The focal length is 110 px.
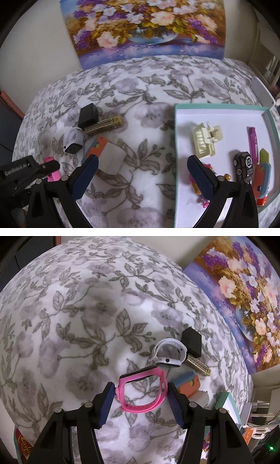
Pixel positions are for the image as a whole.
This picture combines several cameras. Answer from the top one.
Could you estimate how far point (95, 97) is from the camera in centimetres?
24.4

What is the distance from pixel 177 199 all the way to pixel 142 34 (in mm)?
415

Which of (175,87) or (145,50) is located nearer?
(175,87)

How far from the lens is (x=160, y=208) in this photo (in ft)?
0.40

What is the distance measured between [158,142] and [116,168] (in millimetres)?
80

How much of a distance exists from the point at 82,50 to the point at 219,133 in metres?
0.48

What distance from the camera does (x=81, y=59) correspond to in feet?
1.08

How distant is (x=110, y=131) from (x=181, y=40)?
0.35 metres

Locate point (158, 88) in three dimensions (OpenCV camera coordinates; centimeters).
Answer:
(3.8, -8.0, 23.4)

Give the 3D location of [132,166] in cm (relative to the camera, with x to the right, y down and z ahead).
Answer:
(-1.5, 6.9, 16.2)

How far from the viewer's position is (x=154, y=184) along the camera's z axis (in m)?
0.14

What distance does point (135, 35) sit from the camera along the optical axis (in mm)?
264

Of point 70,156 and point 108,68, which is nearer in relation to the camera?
point 70,156

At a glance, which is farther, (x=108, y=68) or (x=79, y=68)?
(x=79, y=68)

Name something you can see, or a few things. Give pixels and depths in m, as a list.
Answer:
- teal-rimmed tray (220, 106): 0.159 m

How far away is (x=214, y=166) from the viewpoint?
13.5cm

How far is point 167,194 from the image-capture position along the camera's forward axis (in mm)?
132

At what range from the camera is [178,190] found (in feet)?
0.43
